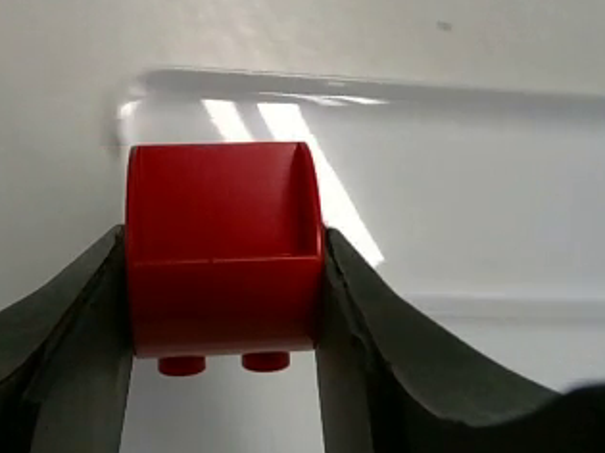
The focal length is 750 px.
distance from camera to the spot at (490, 171)	30.3 centimeters.
direct distance the spot at (175, 283)–the spot at (310, 407)	18.6 centimeters.
the spot at (12, 150) z distance from camera	27.5 centimeters.
